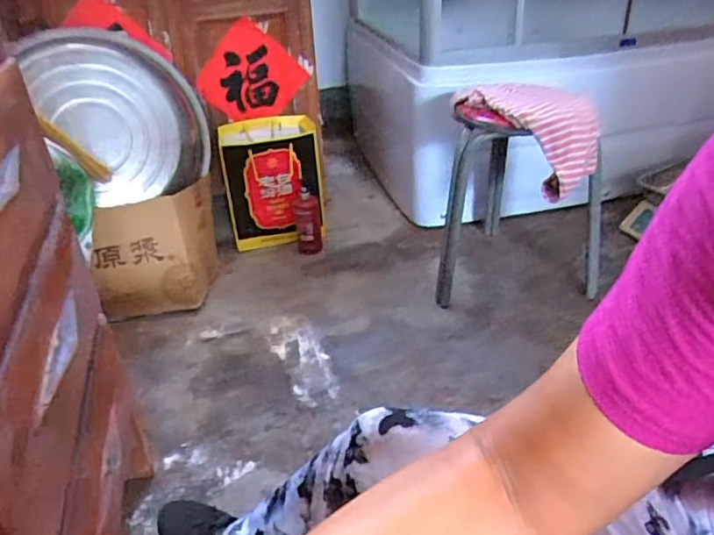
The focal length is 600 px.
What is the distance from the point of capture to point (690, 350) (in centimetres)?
26.4

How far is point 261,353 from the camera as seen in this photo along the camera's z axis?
1280mm

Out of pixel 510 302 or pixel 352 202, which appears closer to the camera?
pixel 510 302

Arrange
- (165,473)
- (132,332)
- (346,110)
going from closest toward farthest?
(165,473) < (132,332) < (346,110)

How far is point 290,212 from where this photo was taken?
155.6cm

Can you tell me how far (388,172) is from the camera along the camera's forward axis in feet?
6.22

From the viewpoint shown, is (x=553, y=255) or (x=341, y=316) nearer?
(x=341, y=316)

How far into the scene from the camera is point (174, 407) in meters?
1.16

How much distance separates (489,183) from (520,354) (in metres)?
0.51

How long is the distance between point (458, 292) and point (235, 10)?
857 millimetres

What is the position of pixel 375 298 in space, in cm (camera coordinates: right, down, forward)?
(4.5, 7.5, 143.9)

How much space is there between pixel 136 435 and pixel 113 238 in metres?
0.43

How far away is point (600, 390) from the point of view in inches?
11.62

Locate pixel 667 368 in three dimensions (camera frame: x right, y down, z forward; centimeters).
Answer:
(14.1, 4.6, 27.1)

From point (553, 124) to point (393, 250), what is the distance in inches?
23.30

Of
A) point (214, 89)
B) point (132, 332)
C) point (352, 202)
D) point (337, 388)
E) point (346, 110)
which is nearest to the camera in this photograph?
point (337, 388)

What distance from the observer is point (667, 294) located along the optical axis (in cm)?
27.1

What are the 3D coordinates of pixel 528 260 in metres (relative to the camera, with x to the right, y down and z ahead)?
(0.438, -0.017, 1.523)

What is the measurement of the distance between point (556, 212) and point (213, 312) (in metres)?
0.97

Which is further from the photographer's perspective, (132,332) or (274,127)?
(274,127)

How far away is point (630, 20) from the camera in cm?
147.2

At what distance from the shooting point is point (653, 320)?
0.28m

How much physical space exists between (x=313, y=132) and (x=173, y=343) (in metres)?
0.61
